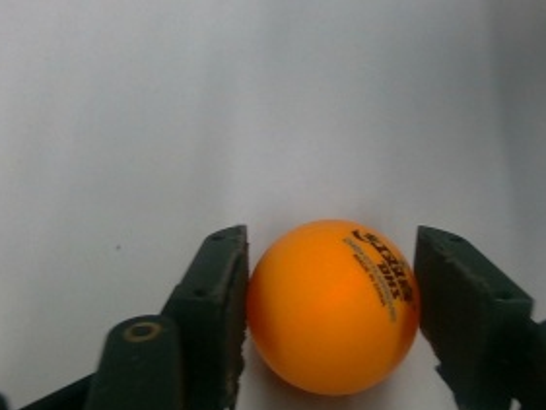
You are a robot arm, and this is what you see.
- How far off is the orange ball located at (333, 290) from whoever took this picture?
(A) 8cm
(B) 15cm
(C) 56cm
(D) 29cm
- (A) 8cm
- From this photo, how wide is the orange ball located at (333, 290)?
(A) 5cm
(B) 3cm
- (B) 3cm
